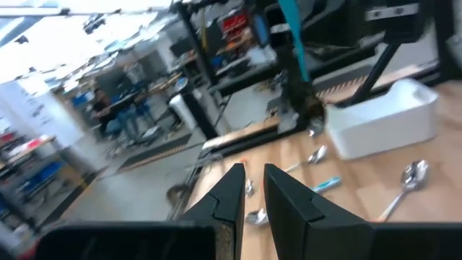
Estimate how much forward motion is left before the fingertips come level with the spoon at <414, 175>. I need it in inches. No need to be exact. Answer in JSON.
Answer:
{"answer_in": 9}
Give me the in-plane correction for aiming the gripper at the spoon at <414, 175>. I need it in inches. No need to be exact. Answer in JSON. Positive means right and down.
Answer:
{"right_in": 11, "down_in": 5}
